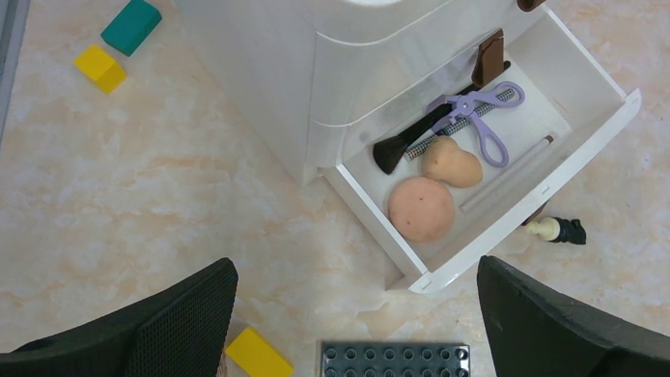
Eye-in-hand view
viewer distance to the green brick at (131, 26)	36.6 centimeters
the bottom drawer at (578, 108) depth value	39.4 centimeters
